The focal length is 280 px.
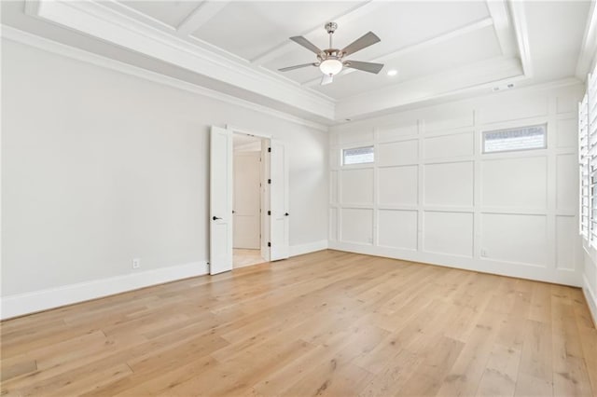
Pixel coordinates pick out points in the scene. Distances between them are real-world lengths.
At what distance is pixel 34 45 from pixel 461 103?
603 centimetres

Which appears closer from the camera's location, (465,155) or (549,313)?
(549,313)

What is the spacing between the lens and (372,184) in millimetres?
6168

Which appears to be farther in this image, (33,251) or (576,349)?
(33,251)

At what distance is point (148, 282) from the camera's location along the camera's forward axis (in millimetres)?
3932

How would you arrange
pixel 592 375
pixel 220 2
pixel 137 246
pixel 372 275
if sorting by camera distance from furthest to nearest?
pixel 372 275
pixel 137 246
pixel 220 2
pixel 592 375

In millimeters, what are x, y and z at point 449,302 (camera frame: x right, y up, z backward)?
(1827, -1261, -3432)

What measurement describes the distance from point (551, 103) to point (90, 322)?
21.5 ft

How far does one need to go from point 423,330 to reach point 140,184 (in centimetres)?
385

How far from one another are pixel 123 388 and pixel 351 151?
5824 mm

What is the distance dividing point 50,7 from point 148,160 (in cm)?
182

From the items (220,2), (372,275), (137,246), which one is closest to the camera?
(220,2)

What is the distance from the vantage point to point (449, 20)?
3.23 m

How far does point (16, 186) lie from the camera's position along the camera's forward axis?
117 inches

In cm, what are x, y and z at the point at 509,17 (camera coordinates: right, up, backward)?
(226, 194, -303)

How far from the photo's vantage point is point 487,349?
7.78ft

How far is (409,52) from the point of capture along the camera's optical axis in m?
3.91

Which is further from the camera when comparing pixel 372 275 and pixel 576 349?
pixel 372 275

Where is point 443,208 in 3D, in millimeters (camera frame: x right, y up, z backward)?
(2663, -180, -5195)

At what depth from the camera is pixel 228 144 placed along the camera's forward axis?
189 inches

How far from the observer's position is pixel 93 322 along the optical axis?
2830 millimetres

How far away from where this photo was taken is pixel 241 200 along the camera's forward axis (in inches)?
284

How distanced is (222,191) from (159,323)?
7.68 ft
